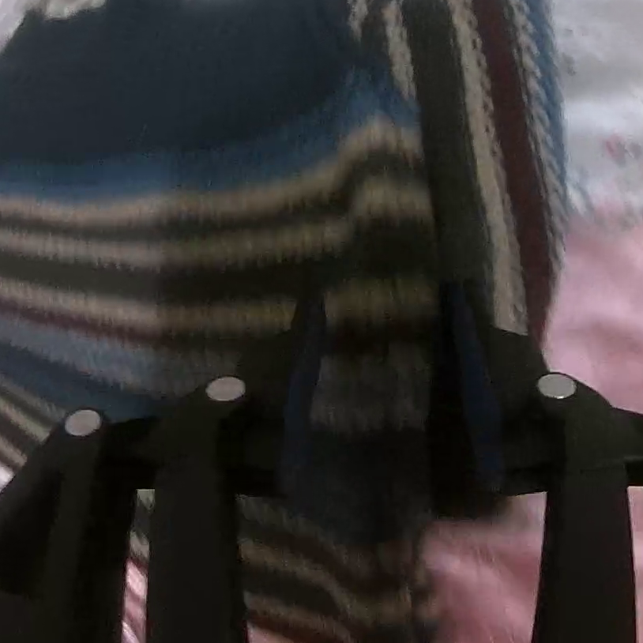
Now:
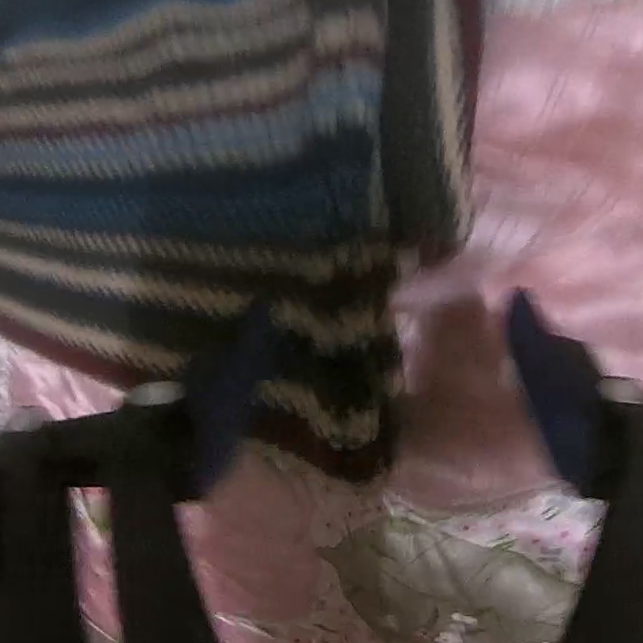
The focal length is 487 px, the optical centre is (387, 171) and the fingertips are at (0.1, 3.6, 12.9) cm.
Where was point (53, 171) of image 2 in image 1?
[54, 352]
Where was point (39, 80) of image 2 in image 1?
[31, 238]
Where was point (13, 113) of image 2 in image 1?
[9, 273]
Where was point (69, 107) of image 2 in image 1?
[64, 289]
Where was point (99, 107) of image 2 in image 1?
[95, 293]
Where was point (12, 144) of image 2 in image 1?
[12, 310]
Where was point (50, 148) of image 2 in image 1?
[50, 328]
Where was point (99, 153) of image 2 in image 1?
[99, 351]
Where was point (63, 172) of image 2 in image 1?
[69, 359]
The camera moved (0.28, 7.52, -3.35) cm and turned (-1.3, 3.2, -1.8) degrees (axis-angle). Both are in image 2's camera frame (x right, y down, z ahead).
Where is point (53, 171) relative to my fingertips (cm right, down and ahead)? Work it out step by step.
Same point in image 1: (54, 352)
Lens distortion: too large to triangulate
Estimated depth ≈ 20.5 cm
Right of the camera ≈ -17.0 cm
Down from the camera ≈ 0.0 cm
From the fingertips = (right, down, depth) − fingertips = (-17.0, 0.0, 20.5) − (0.1, 3.6, 12.9) = (-17.1, -3.6, 7.6) cm
Between the fingers? no
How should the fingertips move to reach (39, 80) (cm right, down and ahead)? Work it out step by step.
Same point in image 1: (31, 238)
Lens distortion: too large to triangulate
Estimated depth ≈ 22.2 cm
Right of the camera ≈ -19.9 cm
Down from the camera ≈ -5.2 cm
From the fingertips = (right, down, depth) − fingertips = (-19.9, -5.2, 22.2) − (0.1, 3.6, 12.9) = (-20.0, -8.8, 9.3) cm
Between the fingers? no
